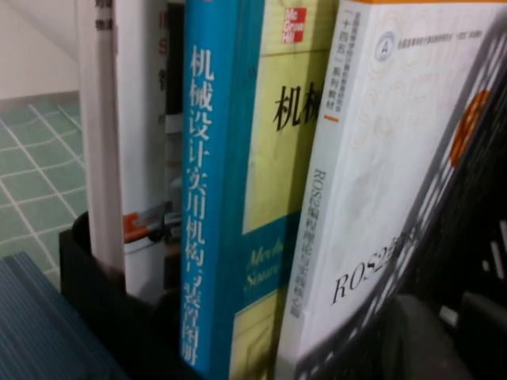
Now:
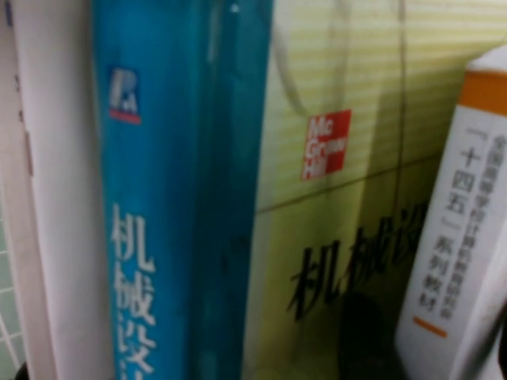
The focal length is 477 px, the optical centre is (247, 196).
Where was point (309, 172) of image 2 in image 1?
[285, 39]
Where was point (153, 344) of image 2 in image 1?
[210, 122]
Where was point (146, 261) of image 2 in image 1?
[210, 74]
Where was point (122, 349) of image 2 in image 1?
[191, 131]
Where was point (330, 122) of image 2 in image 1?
[296, 13]
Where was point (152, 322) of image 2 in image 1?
[210, 109]
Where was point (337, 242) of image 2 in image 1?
[299, 87]
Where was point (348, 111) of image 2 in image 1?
[305, 8]
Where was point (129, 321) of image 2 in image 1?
[197, 112]
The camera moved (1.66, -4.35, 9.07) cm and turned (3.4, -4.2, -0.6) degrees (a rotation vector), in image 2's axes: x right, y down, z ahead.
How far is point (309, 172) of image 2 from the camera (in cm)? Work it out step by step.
Same point in image 1: (285, 39)
Lens distortion: small
Corrected for the turn = (285, 39) rotated by (-3.4, 4.2, 0.6) degrees = (321, 69)
Parallax in y = 69 - 172 = -103 px
Pixels from centre = 69 - 196 = -127 px
Depth = (focal length × move down - pixels from centre × move ahead) / parallax = (477 × (-4.35) - (-127) × 9.07) / (-103) = (-2074.95 - (-1151.89)) / (-103) = -923.06 / (-103) = 9.0 cm
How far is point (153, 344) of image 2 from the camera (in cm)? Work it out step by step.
Same point in image 1: (210, 122)
Lens distortion: small
Corrected for the turn = (210, 122) rotated by (-3.4, 4.2, 0.6) degrees = (246, 151)
Parallax in y = 151 - 344 = -193 px
Pixels from centre = 151 - 196 = -45 px
Depth = (focal length × move down - pixels from centre × move ahead) / parallax = (477 × (-4.35) - (-45) × 9.07) / (-193) = (-2074.95 - (-408.15)) / (-193) = -1666.8 / (-193) = 8.6 cm
